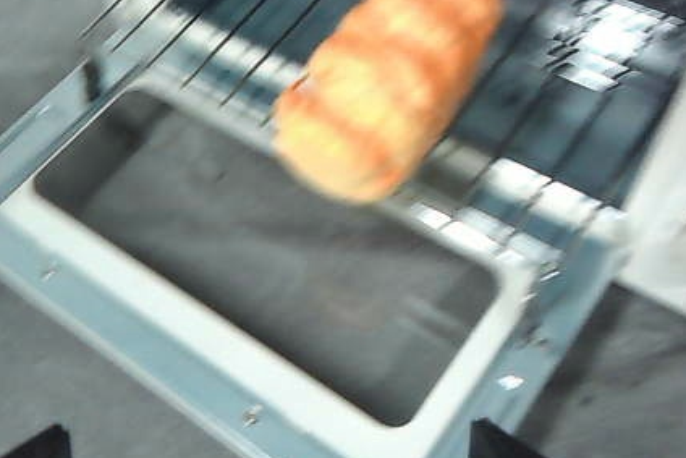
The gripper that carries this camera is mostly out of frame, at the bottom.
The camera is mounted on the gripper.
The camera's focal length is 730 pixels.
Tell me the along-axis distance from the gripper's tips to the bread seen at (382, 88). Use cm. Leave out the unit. 16.6
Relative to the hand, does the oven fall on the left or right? right
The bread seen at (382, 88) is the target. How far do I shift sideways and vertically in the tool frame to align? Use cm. right: 4.1 / up: 3.8
